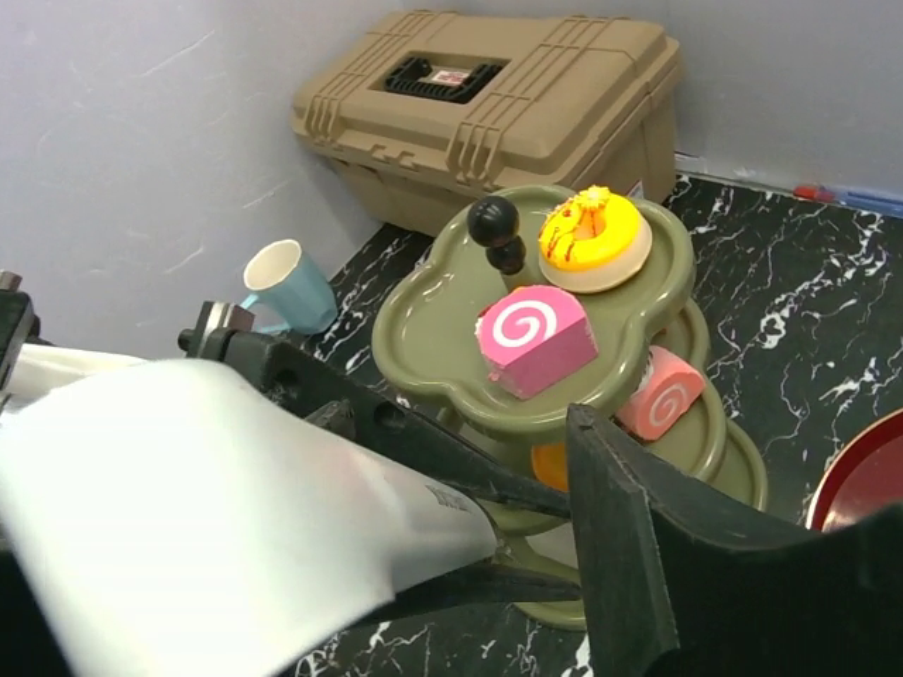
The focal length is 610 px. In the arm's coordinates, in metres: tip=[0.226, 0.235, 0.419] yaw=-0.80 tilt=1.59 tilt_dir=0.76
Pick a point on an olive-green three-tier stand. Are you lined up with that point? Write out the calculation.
Olive-green three-tier stand: pixel (641, 313)
Going straight down, the gripper lands: below the image
Offset right in the image ≈ 0.048 m
Offset up in the image ≈ 0.146 m
Image right, in the arm's axes = (cos(yaw), sin(yaw)) = (cos(-0.80), sin(-0.80)) = (0.697, -0.717)
Image up, in the arm's axes = (-sin(yaw), cos(yaw)) = (0.717, 0.697)
Move = offset right * image right + offset up * image up = 0.048 * (0.697, -0.717) + 0.146 * (0.717, 0.697) = (0.138, 0.067) m
New position = tip + move = (0.226, 0.235) + (0.138, 0.067) = (0.364, 0.302) m
Length of the move = sqrt(0.138^2 + 0.067^2) = 0.153 m
Lined up (within 0.02 m)? 0.153 >= 0.02, so no
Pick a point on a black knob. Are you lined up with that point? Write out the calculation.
Black knob: pixel (491, 219)
Going straight down, the gripper lands: below the image
Offset right in the image ≈ -0.015 m
Offset up in the image ≈ 0.182 m
Image right, in the arm's axes = (cos(yaw), sin(yaw)) = (cos(-0.80), sin(-0.80)) = (0.697, -0.717)
Image up, in the arm's axes = (-sin(yaw), cos(yaw)) = (0.717, 0.697)
Move = offset right * image right + offset up * image up = -0.015 * (0.697, -0.717) + 0.182 * (0.717, 0.697) = (0.120, 0.138) m
New position = tip + move = (0.226, 0.235) + (0.120, 0.138) = (0.346, 0.373) m
Length of the move = sqrt(0.120^2 + 0.138^2) = 0.183 m
Lined up (within 0.02 m)? 0.183 >= 0.02, so no
